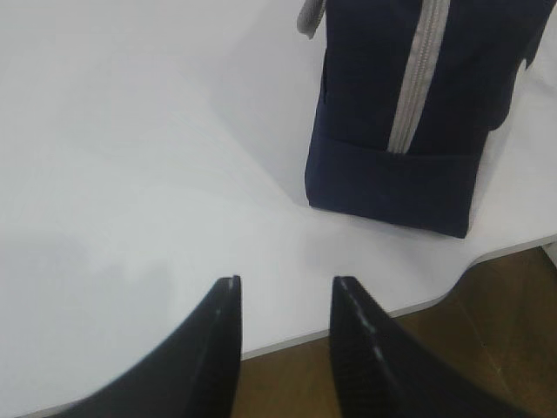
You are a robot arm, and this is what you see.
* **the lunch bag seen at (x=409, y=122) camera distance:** 11 in
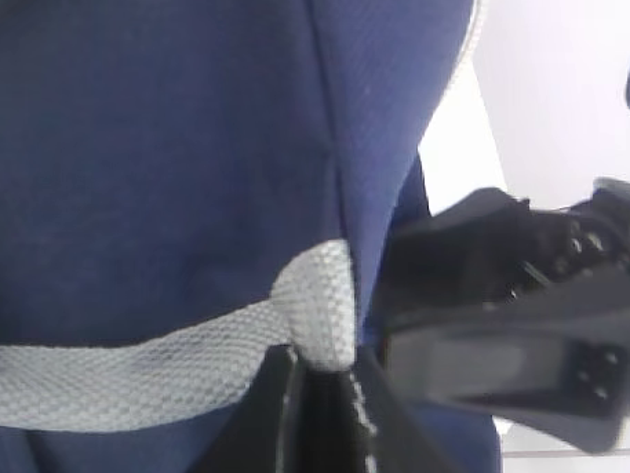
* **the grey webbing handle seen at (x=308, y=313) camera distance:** 4 in
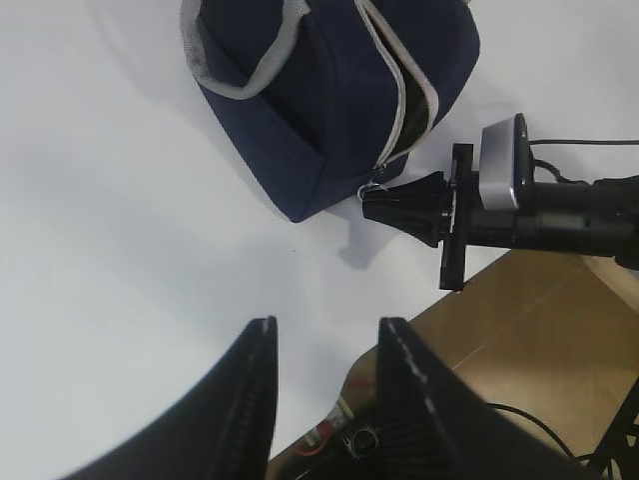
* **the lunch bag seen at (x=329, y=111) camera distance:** 14 in
